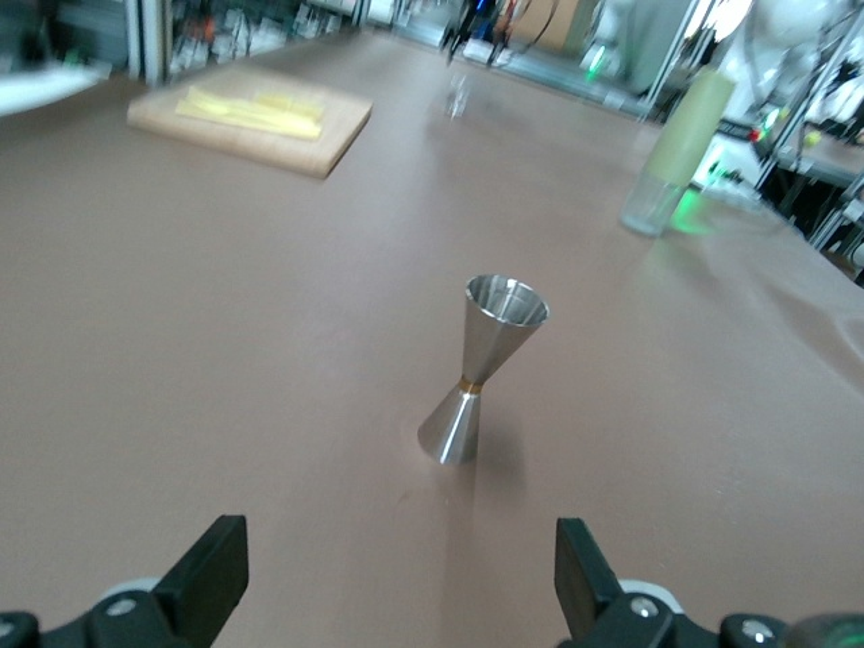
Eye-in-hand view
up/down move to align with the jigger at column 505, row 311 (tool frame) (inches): up 2.4
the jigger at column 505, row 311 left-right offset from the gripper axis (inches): right 2.0
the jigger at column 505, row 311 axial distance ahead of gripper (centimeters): 14.2
